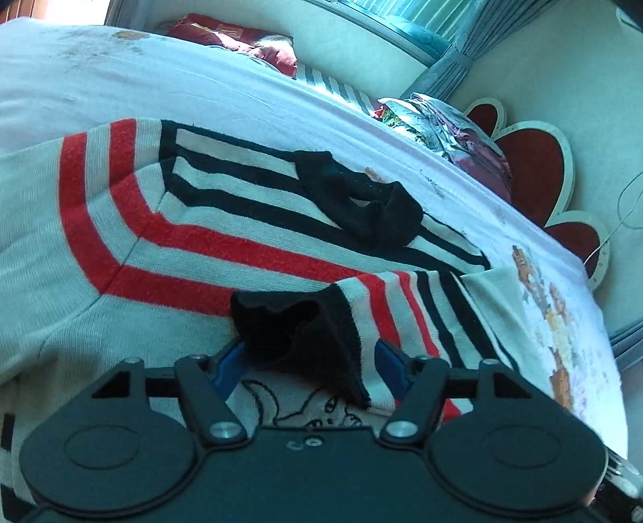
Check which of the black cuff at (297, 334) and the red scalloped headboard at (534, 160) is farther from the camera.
Probably the red scalloped headboard.
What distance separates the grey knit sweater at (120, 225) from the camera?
144 mm from the camera.
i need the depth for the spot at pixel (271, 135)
The depth is 278 mm.
